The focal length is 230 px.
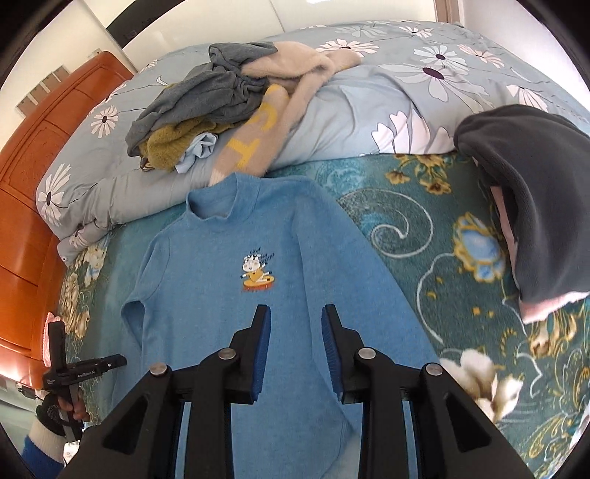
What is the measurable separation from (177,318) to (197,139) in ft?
0.905

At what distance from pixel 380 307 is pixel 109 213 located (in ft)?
1.888

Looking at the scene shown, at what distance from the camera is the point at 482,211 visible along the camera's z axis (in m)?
0.201

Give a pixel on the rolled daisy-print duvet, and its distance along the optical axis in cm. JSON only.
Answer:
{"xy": [369, 111], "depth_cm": 26.7}

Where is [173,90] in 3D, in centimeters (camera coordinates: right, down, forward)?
(-17.3, -23.2, 22.6)

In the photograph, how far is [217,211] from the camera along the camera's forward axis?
1.049 ft

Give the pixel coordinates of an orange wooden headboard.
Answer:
[33, 183]

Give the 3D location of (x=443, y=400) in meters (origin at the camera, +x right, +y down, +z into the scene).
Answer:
(0.048, 0.048, 0.049)

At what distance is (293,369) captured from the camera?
0.687ft

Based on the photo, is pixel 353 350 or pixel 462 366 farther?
pixel 462 366

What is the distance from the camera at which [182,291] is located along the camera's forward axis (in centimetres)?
29.6

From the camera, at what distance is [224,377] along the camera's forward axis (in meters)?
0.066

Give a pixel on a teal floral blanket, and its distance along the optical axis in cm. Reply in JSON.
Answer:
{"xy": [443, 258], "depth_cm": 20.3}

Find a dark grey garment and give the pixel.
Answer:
[535,203]

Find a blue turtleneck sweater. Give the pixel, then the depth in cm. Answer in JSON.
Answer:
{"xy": [221, 295], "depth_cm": 27.2}

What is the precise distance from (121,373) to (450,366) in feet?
1.640

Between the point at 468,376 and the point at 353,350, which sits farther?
the point at 468,376

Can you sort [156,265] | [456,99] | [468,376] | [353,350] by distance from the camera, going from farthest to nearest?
[156,265], [456,99], [468,376], [353,350]

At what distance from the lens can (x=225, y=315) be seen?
260 millimetres

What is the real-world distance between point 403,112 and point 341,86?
11.6cm

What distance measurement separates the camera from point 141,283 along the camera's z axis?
332 millimetres

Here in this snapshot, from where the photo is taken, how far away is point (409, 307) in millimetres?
193
